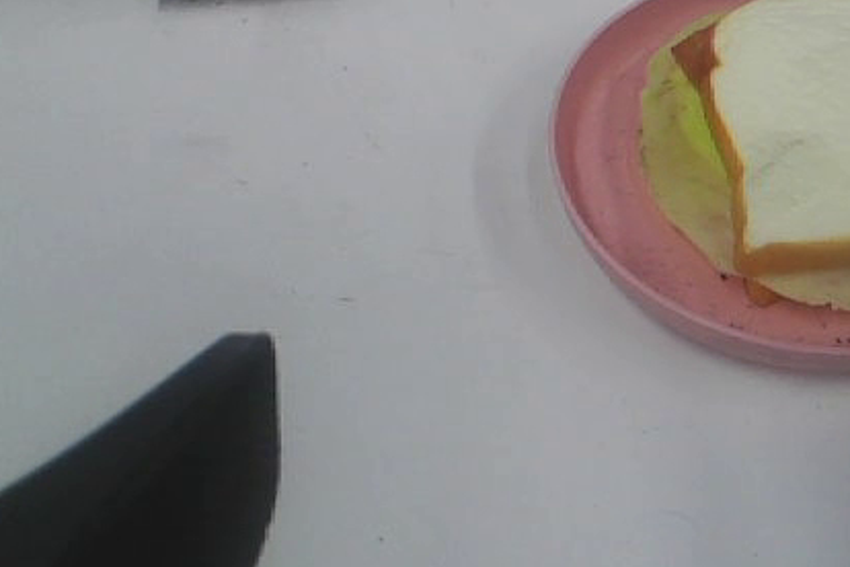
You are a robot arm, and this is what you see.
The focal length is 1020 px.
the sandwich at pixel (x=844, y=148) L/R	Right.
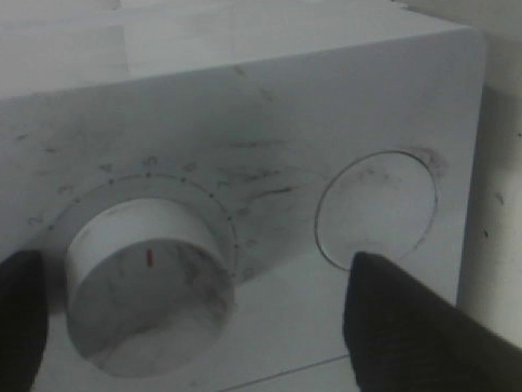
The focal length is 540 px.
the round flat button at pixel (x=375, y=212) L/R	Right.
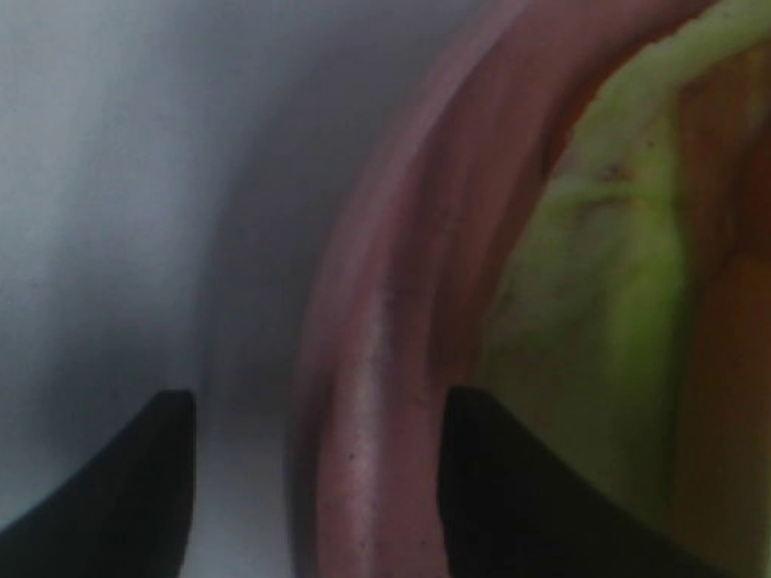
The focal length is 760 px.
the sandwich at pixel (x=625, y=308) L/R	Right.
